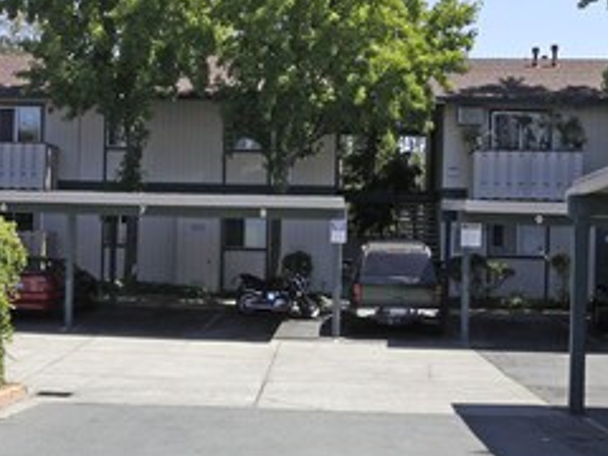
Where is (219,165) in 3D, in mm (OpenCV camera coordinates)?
(-2425, -1771, 36989)

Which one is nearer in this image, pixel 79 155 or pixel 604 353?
pixel 604 353

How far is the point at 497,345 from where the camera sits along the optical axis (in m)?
28.0

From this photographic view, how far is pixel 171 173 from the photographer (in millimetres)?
37079

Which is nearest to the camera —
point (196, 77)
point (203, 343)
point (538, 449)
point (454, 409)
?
point (538, 449)

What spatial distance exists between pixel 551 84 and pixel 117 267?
1334 centimetres

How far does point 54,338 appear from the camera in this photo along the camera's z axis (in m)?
27.5

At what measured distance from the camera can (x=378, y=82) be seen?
3166 cm

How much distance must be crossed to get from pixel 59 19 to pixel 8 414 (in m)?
17.7

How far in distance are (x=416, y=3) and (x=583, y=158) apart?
607cm

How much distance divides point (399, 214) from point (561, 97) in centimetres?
741

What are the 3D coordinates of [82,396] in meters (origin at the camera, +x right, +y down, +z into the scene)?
(-3.19, 2.42, 18.68)

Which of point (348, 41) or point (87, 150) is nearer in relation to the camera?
point (348, 41)

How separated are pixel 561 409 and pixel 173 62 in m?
16.7

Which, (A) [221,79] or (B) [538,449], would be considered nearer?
(B) [538,449]

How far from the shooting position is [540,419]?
17.2 m

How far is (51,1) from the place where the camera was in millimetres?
31949

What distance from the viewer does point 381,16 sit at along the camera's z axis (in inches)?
1233

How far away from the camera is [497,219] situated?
1171 inches

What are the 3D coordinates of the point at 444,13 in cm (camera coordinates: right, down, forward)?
(360, -550, 3344)

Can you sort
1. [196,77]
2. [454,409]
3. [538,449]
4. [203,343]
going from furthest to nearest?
[196,77]
[203,343]
[454,409]
[538,449]

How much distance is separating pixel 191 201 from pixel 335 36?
590cm

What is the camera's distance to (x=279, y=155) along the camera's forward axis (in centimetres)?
3320
